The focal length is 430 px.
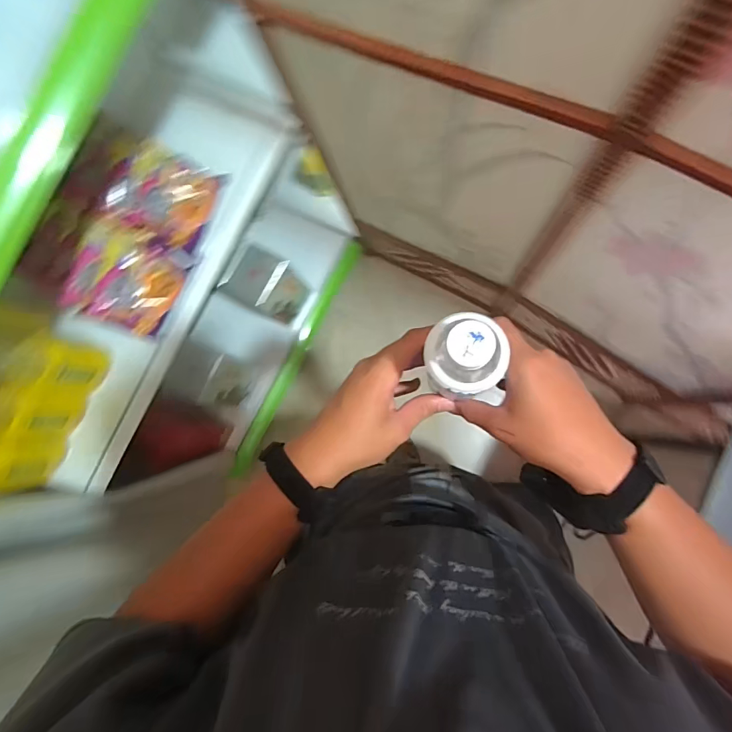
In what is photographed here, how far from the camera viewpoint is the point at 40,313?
77.7 centimetres

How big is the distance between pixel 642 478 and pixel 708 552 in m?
0.083

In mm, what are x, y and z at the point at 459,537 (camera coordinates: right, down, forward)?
(85, 156, 391)

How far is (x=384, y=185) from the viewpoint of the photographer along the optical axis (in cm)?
93.1

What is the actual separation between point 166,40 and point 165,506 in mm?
915

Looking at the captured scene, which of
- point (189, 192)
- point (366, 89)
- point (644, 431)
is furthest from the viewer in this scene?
point (644, 431)

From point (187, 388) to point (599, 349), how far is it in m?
1.097

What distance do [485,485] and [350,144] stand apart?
653 mm

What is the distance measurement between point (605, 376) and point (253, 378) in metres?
1.116

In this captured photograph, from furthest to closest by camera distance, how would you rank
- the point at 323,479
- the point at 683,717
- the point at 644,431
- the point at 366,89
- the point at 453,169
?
1. the point at 644,431
2. the point at 453,169
3. the point at 366,89
4. the point at 323,479
5. the point at 683,717

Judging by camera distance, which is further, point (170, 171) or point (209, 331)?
point (209, 331)

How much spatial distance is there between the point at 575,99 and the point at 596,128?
41 millimetres

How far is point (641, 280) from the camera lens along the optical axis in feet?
2.466

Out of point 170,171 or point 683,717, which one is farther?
point 170,171

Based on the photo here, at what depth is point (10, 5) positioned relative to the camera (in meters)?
0.515

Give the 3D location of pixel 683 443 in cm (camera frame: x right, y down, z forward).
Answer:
(92.7, 22.8, 125.6)

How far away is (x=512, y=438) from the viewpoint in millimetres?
347

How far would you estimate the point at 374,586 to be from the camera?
1.044ft

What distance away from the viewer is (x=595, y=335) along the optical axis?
107.2cm

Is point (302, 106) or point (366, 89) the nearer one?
point (366, 89)

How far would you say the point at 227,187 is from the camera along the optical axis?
2.774 ft

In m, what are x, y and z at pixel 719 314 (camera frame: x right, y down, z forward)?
(0.559, -0.081, 0.680)

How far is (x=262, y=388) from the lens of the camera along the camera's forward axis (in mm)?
1431
